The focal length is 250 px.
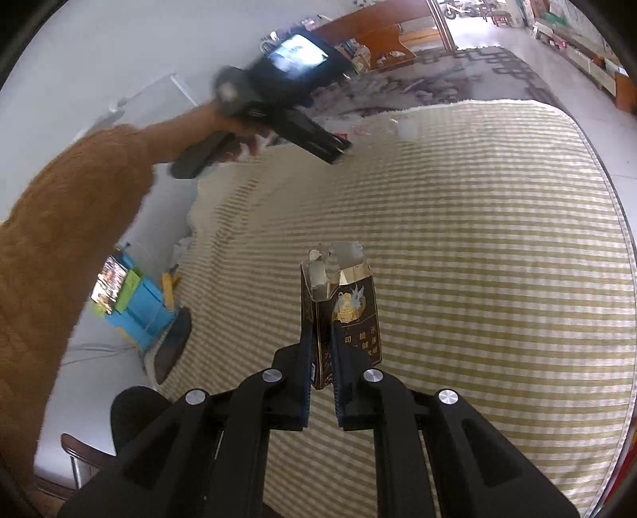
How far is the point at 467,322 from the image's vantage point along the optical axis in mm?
162

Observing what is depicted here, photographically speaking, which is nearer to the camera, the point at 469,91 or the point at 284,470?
the point at 284,470

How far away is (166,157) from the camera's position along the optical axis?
0.200 meters

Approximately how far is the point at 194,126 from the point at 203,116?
1.3 cm

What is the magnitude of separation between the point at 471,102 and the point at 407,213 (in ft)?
0.779

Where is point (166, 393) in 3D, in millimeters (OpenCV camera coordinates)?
(-288, 236, 351)

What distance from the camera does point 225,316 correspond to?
33.8 centimetres

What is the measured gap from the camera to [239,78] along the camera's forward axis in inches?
7.07

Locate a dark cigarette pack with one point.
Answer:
[342,311]

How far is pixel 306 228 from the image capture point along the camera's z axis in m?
0.323

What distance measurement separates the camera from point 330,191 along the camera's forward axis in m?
0.331

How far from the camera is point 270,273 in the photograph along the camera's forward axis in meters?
0.322

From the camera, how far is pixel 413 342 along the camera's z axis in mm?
182

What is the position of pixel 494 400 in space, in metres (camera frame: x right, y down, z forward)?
(0.125, 0.094, 0.122)

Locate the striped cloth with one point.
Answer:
[477,279]

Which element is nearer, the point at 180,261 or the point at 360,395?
the point at 360,395

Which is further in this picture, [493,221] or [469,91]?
[469,91]

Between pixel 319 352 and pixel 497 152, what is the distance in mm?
280

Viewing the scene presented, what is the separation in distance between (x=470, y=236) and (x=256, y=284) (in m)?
0.268
